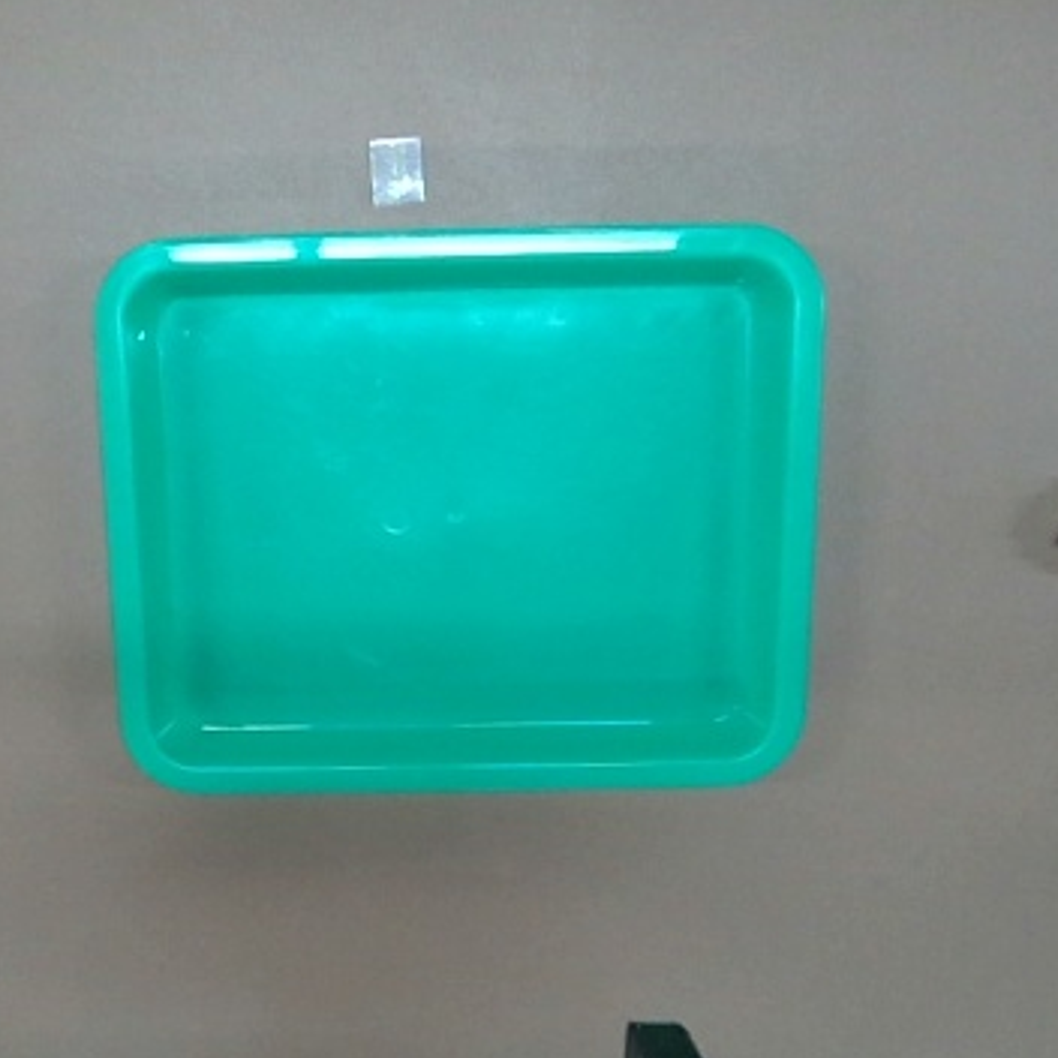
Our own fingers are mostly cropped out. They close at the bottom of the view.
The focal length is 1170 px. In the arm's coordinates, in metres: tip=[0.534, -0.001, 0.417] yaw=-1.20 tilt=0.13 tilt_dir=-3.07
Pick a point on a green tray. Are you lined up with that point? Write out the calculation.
Green tray: at (464, 497)
Where the gripper would land: (370, 549)
Offset right in the image ≈ 0.047 m
Offset up in the image ≈ 0.026 m
Image right, in the arm's axes = (cos(yaw), sin(yaw)) = (cos(-1.20), sin(-1.20)) = (0.362, -0.932)
Image up, in the arm's axes = (-sin(yaw), cos(yaw)) = (0.932, 0.362)
Move = offset right * image right + offset up * image up = 0.047 * (0.362, -0.932) + 0.026 * (0.932, 0.362) = (0.041, -0.034) m
Goal = tip + move = (0.534, -0.001) + (0.041, -0.034) = (0.575, -0.035) m
Distance to move = sqrt(0.041^2 + (-0.034)^2) = 0.053 m
Lined up (within 0.02 m)? 0.053 >= 0.02, so no
